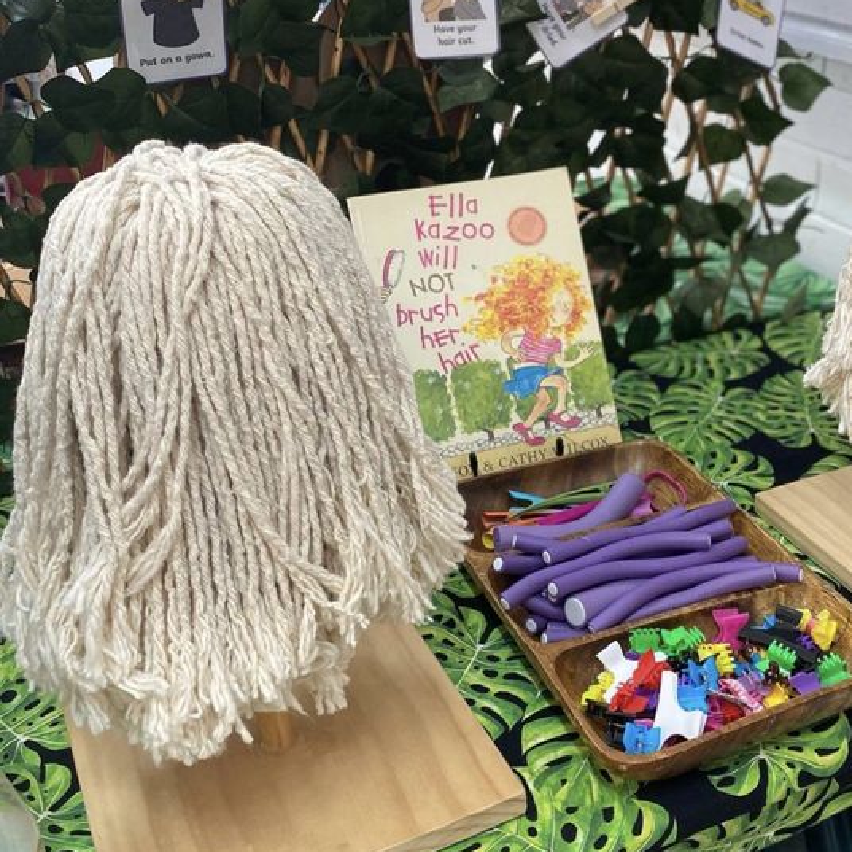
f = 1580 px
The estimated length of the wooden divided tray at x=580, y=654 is 0.3 m.
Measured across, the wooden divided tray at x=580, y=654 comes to 0.2 m.
